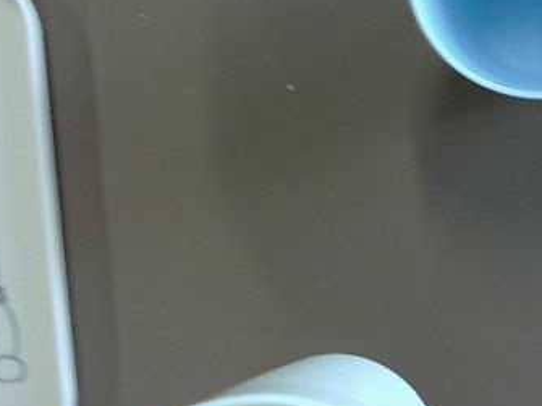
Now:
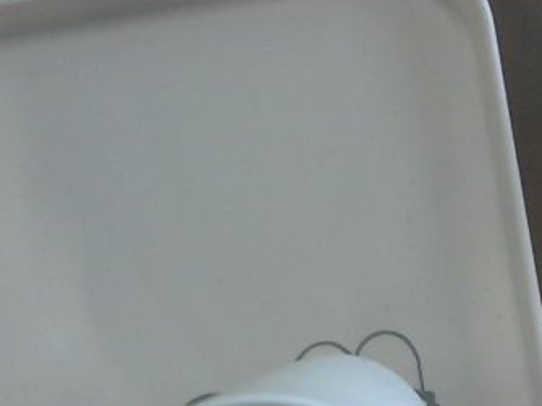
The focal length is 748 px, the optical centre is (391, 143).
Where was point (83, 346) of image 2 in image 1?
out of view
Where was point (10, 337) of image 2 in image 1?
out of view
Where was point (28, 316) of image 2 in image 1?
out of view
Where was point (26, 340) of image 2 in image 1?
out of view
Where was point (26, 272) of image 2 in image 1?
out of view
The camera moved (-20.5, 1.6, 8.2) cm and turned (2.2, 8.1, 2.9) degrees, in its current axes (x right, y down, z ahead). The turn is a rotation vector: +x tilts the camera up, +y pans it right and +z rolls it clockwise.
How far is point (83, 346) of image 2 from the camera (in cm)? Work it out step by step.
In image 1: out of view, so can't triangulate
Depth ≈ 24.2 cm
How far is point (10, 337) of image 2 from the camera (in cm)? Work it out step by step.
In image 1: out of view, so can't triangulate
Depth ≈ 24.4 cm
